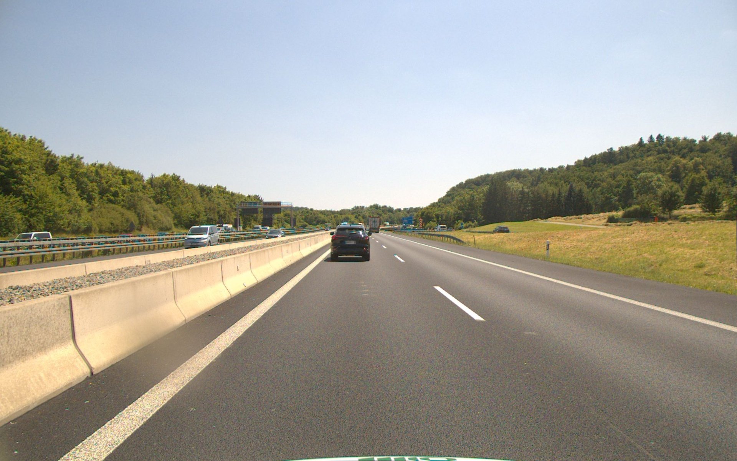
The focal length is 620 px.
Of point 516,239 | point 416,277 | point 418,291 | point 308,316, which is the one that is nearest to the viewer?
point 308,316

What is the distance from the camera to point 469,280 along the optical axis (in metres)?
18.1

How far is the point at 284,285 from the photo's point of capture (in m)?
16.2

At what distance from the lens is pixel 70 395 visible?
5.64 meters

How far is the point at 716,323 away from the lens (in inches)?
398

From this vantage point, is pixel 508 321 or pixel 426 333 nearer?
pixel 426 333

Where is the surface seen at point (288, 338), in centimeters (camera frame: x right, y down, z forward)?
(-119, 148, 859)

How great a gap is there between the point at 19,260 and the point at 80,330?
113ft

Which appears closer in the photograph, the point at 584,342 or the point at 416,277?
the point at 584,342

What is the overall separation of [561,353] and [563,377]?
4.43 ft

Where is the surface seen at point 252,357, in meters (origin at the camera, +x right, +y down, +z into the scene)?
(-1.45, 1.47, 7.34)

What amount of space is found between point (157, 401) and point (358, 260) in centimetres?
2231

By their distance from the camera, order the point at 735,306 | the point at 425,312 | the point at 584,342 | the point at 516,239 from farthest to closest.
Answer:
1. the point at 516,239
2. the point at 735,306
3. the point at 425,312
4. the point at 584,342

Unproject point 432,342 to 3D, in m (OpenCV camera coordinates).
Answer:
(0.77, 1.48, 8.31)

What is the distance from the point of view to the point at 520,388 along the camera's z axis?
6.01 m

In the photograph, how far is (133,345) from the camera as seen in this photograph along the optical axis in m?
7.46

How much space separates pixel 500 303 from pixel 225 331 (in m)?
6.01

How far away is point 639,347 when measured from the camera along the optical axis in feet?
26.4

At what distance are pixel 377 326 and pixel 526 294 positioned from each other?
5.82 meters

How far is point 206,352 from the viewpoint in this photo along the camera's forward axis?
7.58 m

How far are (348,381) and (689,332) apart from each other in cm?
579

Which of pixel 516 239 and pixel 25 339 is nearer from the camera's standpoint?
pixel 25 339

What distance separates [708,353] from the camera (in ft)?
25.3
